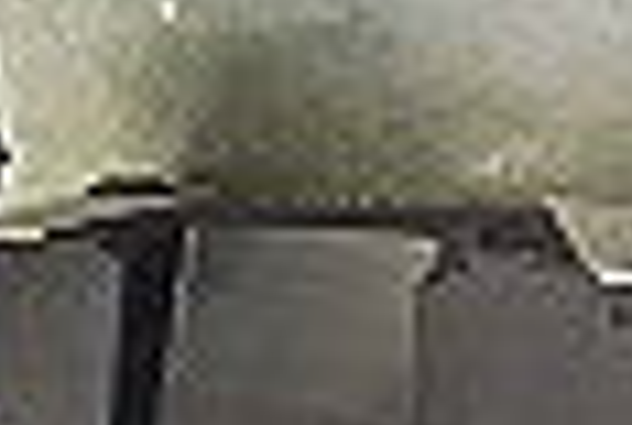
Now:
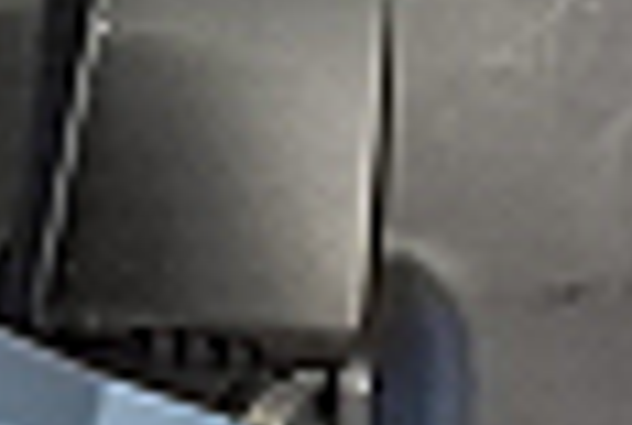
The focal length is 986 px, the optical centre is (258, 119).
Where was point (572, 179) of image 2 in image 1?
out of view
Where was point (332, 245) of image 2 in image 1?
out of view
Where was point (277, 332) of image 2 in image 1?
out of view
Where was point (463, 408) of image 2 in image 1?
out of view
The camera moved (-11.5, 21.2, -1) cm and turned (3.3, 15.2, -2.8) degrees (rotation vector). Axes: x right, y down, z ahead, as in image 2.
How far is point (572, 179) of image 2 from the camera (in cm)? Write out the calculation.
Same point in image 1: out of view, so can't triangulate
Estimated depth: about 38.4 cm
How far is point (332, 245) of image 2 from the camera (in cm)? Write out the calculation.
Same point in image 1: out of view, so can't triangulate
Estimated depth: about 44.8 cm
